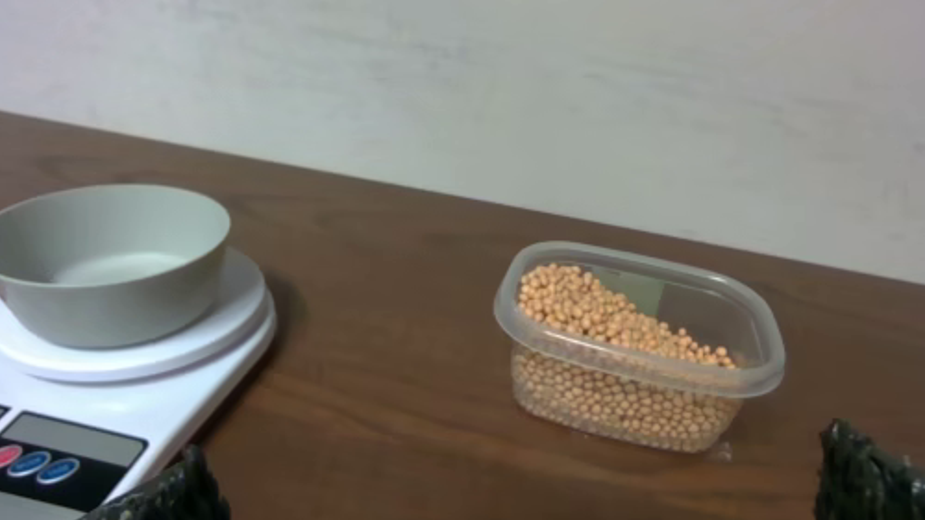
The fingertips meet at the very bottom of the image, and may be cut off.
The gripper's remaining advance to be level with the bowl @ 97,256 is 26 centimeters.
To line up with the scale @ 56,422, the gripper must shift left.
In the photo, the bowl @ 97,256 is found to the left of the gripper.
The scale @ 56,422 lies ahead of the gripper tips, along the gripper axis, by 16 centimeters.
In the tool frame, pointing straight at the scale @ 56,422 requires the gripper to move down.
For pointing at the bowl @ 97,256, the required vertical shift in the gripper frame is down.
